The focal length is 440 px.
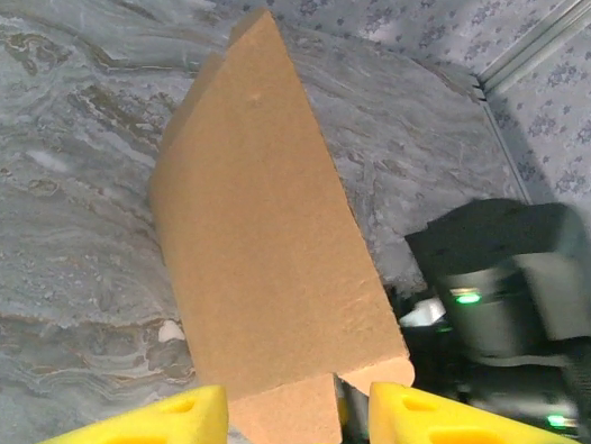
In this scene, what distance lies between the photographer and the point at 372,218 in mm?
530

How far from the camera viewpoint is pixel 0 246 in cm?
32.6

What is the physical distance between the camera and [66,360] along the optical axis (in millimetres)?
314

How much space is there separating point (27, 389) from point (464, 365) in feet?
0.936

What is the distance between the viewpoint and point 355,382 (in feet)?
0.678

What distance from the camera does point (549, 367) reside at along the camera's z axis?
0.199 m

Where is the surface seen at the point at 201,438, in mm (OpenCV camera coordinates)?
(-15, 35, 69)

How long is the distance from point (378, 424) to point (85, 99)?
426 millimetres

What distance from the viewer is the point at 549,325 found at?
7.26 inches

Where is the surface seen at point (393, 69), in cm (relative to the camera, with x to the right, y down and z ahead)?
(15.3, -23.8, 69.9)

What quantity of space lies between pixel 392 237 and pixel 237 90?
1.079 ft

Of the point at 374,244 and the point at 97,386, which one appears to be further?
the point at 374,244

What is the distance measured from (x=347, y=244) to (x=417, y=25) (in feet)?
2.012

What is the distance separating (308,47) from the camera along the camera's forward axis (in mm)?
617

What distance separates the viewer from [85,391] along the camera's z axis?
1.020 feet

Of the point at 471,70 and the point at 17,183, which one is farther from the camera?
the point at 471,70

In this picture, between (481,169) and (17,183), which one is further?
(481,169)

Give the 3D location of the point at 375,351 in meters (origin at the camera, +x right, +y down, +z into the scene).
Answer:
(0.036, 0.057, 0.193)

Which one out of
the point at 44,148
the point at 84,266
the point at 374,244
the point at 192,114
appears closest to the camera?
the point at 192,114

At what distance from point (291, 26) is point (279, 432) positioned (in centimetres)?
53.3

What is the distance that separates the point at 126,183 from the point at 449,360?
1.006ft

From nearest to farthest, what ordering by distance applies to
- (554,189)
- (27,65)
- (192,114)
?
(192,114) → (27,65) → (554,189)

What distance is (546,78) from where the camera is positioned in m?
0.789
